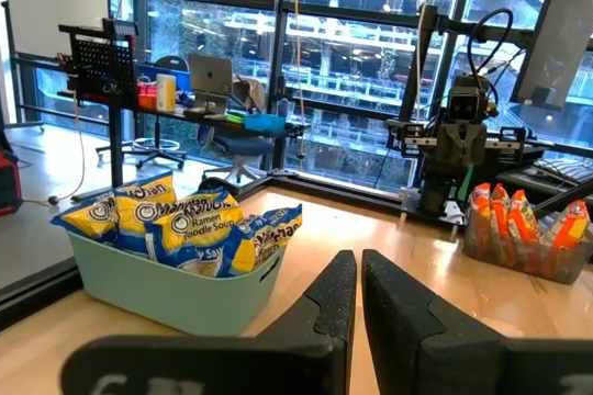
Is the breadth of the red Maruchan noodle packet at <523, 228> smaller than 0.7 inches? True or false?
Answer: False.
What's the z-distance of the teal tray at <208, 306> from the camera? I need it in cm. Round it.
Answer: 33 centimetres.
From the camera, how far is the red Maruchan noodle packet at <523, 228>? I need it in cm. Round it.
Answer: 58 centimetres.
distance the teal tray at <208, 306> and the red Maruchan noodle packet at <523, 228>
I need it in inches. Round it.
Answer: 20 inches.
